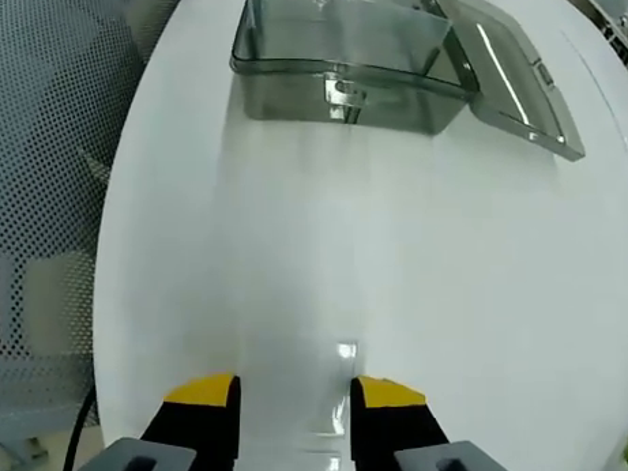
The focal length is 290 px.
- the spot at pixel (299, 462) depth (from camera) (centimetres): 11
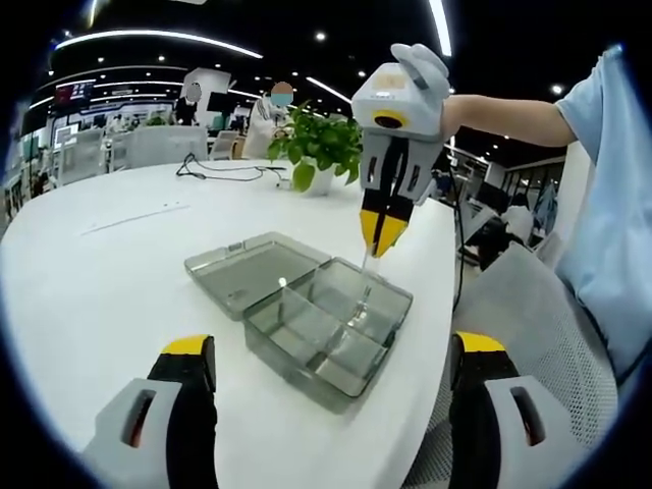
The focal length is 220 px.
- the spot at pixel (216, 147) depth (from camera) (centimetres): 233
